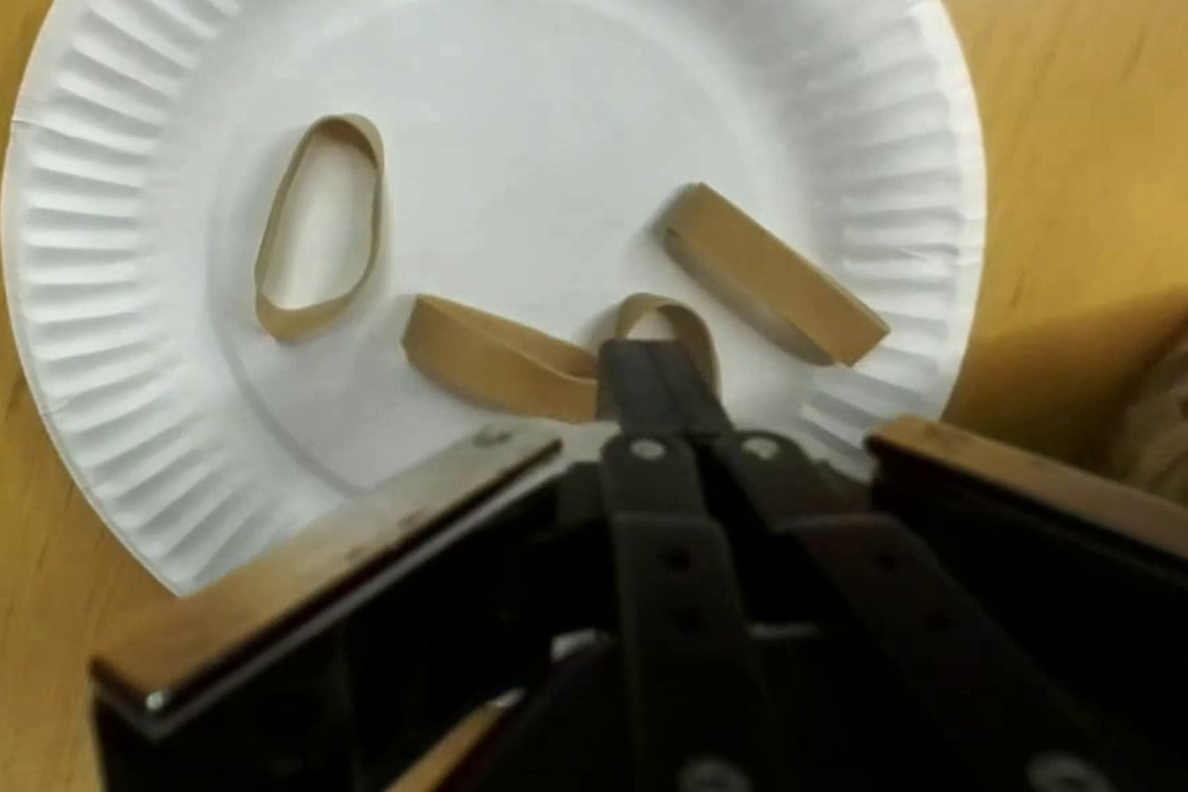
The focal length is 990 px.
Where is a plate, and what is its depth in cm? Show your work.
Position in the image: (612, 3)
Opposite edges: (2, 240), (966, 74)
Size in the image = sqrt((966 - 2)^2 + (240 - 74)^2) = 978 px
Actual size: about 21.9 cm
Distance from the camera = focal length * actual size / size in the image = 990 * 21.9 / 978 = 22.2 cm
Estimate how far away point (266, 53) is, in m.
0.23
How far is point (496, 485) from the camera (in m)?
0.12
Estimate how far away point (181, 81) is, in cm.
22.4
